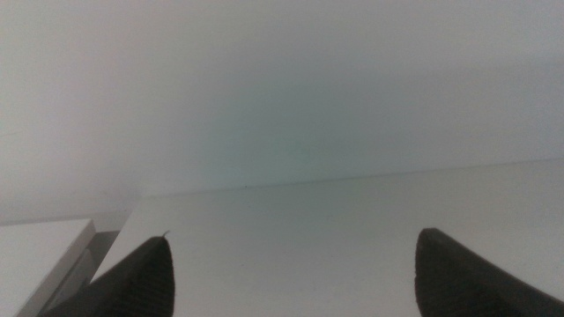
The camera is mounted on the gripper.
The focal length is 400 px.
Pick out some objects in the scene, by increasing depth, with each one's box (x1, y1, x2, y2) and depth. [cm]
1. white cabinet: [96, 162, 564, 317], 48.6 cm
2. white cabinet: [0, 219, 95, 317], 51.4 cm

